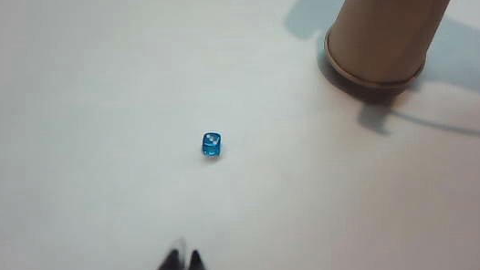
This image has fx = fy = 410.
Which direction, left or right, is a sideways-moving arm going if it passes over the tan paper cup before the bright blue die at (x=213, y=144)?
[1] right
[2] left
2
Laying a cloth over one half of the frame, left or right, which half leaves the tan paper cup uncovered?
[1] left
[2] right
1
